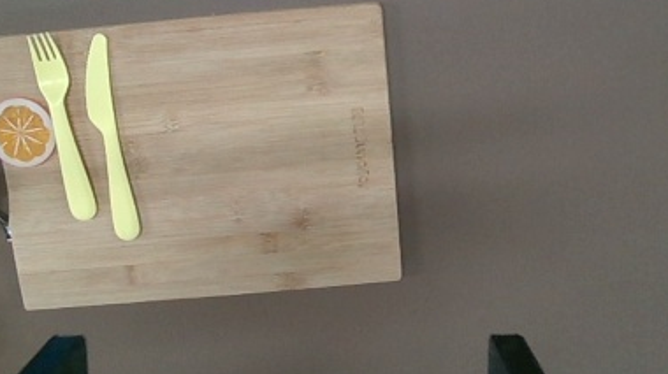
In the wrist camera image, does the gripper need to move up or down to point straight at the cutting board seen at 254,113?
Seen from the hand camera, aiming at the cutting board seen at 254,113 calls for a shift up.
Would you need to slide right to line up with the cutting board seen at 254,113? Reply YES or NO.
NO
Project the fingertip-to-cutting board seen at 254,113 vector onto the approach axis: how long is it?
Looking down the gripper's axis, the fingertips are behind the cutting board seen at 254,113 by 15.6 inches.
